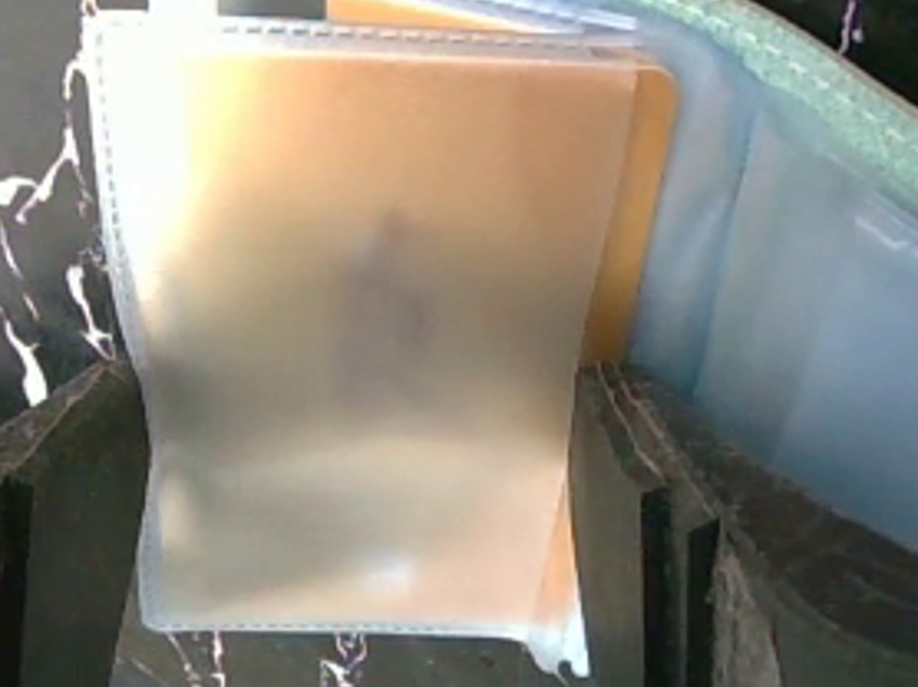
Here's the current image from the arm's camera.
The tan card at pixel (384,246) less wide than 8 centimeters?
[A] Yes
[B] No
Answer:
A
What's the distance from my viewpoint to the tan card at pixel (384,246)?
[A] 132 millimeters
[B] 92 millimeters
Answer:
A
